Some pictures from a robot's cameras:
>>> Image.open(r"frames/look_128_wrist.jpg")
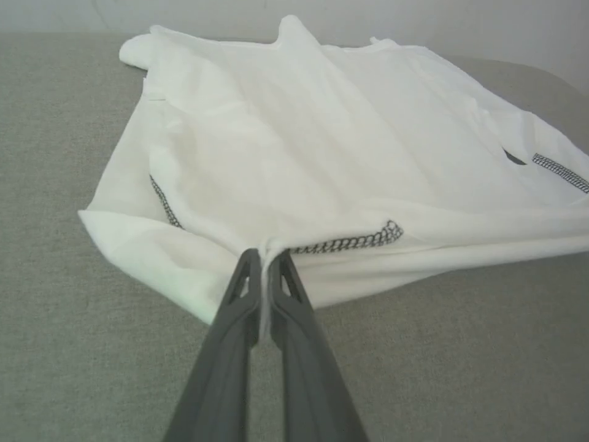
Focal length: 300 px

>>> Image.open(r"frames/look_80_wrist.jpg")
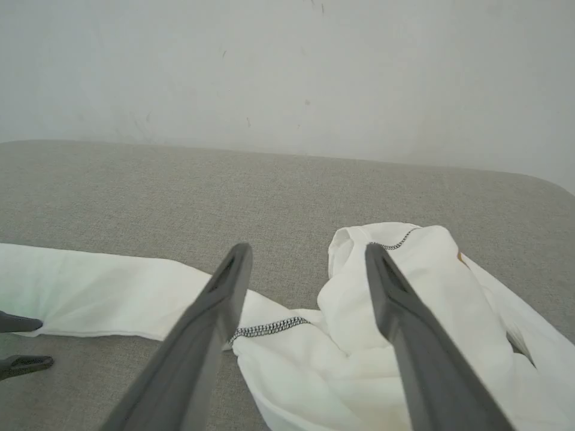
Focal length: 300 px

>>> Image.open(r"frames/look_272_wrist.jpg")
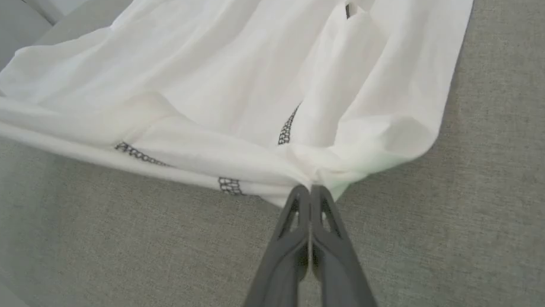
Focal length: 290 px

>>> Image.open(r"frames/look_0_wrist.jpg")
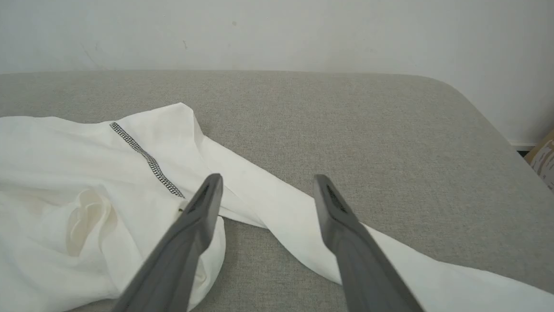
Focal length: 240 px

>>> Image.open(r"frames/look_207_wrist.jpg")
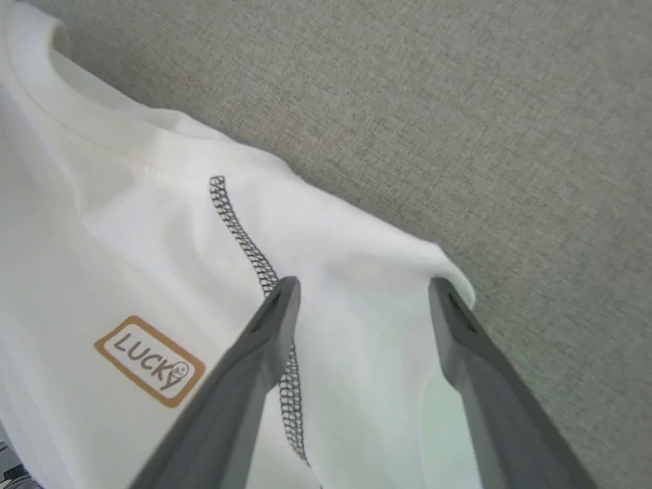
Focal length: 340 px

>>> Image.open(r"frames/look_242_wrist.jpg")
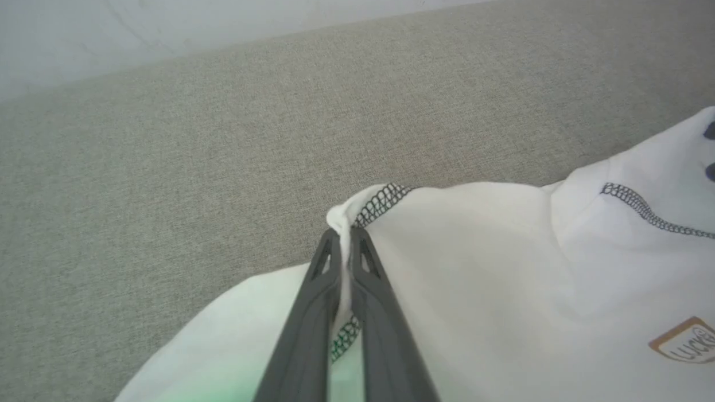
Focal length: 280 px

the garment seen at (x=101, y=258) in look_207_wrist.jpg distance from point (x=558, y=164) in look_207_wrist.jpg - 21.0 cm
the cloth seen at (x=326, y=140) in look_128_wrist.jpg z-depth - 27.7 cm
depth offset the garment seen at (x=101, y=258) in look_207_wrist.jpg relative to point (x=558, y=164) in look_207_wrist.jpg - 4.6 cm
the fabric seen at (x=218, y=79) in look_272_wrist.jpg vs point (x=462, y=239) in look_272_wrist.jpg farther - the fabric seen at (x=218, y=79) in look_272_wrist.jpg
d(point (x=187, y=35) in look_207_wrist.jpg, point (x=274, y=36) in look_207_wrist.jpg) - 4.4 cm
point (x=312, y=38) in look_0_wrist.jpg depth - 53.8 cm
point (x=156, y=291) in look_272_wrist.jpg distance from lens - 19.3 cm
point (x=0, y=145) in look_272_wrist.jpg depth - 32.4 cm
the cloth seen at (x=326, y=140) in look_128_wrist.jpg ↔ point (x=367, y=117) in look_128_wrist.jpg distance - 5.4 cm
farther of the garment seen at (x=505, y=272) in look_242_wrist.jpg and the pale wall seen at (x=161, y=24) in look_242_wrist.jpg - the pale wall
